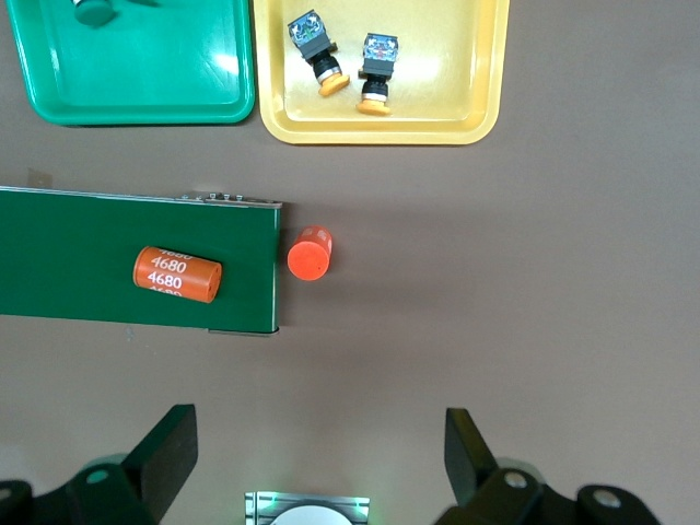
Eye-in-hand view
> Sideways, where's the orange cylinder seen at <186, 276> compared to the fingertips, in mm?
left by 167 millimetres
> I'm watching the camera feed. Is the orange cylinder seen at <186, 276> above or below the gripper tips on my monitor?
above
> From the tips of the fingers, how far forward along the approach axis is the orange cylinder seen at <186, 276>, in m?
0.300 metres
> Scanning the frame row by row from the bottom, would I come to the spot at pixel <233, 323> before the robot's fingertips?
no
